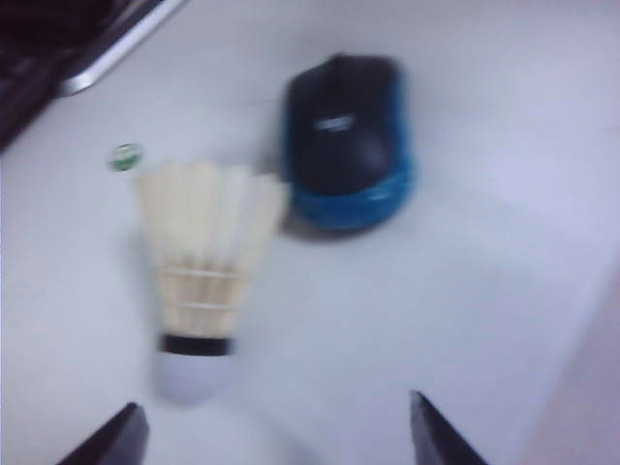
Should the arm shift up or down, in the image from its camera, to be aimed at the mouse?
=> up
how much left or right till im lined up with the mouse
I need it in centimeters.
=> right by 1.9
How far ahead of the fingertips is the mouse, measured along the gripper's pointing direction? I need it in centimeters. Leave out the unit.
=> 9.8
